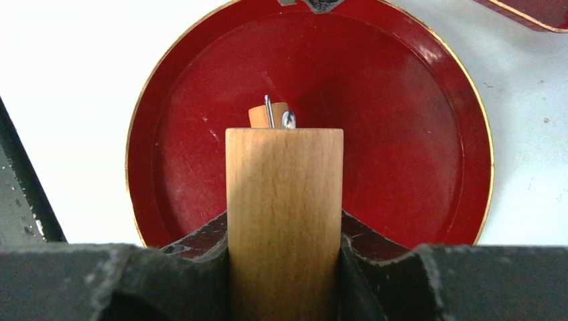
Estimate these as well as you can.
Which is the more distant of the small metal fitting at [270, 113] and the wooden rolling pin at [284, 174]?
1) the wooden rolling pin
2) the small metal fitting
2
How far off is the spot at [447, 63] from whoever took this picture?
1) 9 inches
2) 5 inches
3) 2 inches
1
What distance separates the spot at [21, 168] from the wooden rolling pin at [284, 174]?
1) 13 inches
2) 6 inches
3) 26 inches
1
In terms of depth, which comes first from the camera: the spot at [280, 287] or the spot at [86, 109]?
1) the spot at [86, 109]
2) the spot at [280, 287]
2
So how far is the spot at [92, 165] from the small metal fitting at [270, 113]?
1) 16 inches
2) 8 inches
2
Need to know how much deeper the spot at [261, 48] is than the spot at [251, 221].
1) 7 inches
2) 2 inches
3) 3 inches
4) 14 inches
1
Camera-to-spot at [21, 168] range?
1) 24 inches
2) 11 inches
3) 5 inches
2
